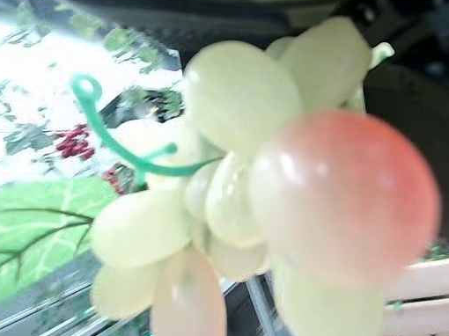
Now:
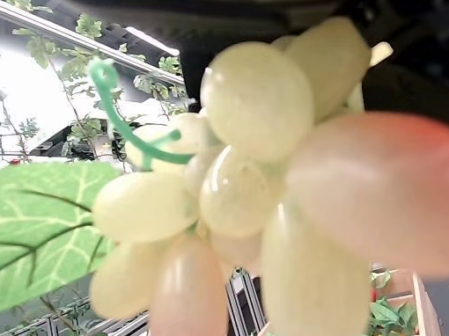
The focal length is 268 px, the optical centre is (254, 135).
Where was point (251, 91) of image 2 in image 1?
moved
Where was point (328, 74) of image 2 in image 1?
moved
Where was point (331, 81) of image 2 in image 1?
moved
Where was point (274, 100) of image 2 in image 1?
moved
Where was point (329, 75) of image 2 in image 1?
moved
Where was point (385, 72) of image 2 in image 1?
on the gripper
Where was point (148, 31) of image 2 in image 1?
on the gripper
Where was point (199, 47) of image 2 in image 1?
on the gripper
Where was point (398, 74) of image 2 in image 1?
on the gripper
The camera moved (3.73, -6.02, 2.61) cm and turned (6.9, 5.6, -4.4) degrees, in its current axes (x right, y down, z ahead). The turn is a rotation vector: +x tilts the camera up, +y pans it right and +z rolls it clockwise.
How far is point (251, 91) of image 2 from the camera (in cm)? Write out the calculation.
Same point in image 1: it moved, so can't triangulate
Depth: about 5.7 cm
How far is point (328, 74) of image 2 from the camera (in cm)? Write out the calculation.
Same point in image 1: it moved, so can't triangulate
Depth: about 6.0 cm
